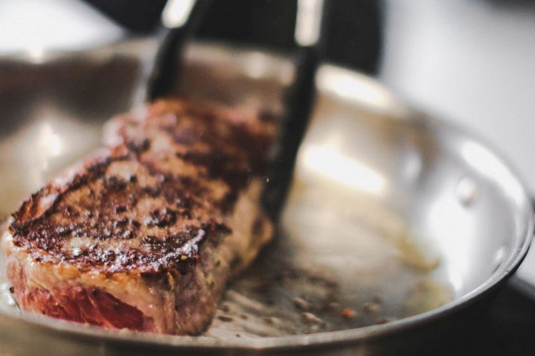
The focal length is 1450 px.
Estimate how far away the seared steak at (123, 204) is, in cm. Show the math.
Endpoints: (5, 229), (274, 229)
True size: about 12.5 cm
Size in the image = 274 - 5 = 269 px
Distance = focal length * true size / size in the image = 1450 * 12.5 / 269 = 67.4 cm
